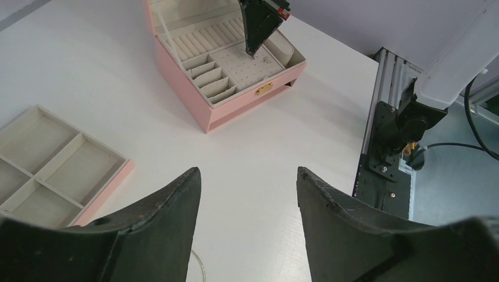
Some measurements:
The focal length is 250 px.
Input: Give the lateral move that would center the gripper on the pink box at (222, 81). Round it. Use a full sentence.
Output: The lateral move that lines the hand up with the pink box at (222, 81) is 2 inches to the left.
